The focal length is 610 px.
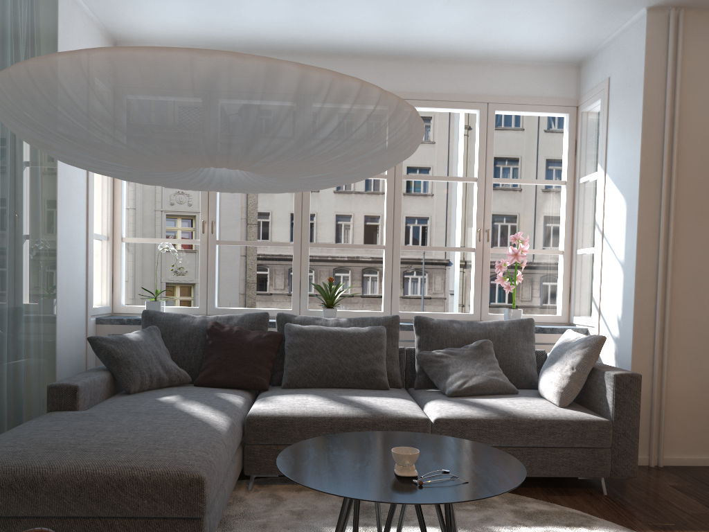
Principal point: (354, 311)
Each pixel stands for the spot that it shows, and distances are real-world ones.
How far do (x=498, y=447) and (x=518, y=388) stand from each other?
86 cm

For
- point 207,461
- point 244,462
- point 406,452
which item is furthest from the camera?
point 244,462

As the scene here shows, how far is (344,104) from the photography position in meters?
1.70

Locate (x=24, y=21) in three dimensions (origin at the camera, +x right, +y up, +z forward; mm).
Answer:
(-1677, 1474, 3112)

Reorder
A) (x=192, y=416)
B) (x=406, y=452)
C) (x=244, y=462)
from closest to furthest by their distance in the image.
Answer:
(x=406, y=452) < (x=192, y=416) < (x=244, y=462)

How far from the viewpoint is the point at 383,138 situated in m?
1.93

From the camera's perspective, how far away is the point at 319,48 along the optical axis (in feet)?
14.6

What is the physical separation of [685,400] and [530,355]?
97 centimetres

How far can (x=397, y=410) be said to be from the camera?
3228mm

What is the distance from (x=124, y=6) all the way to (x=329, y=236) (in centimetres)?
5608

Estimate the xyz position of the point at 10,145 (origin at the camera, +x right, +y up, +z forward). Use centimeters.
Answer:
(-168, 82, 299)

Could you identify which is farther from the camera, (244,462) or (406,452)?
(244,462)

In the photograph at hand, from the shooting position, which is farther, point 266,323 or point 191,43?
point 191,43

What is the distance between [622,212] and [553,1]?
1.35 metres

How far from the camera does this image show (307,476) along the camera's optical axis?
1.91 metres

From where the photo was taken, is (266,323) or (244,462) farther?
(266,323)

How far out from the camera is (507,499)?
311 centimetres

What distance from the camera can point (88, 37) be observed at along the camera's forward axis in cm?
397

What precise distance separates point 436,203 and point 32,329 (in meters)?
55.7

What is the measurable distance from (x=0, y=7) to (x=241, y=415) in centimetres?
226

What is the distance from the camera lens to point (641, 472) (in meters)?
3.65

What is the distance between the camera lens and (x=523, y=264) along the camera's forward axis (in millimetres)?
4465

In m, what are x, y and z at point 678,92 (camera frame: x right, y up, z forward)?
(1.95, 1.32, 3.69)
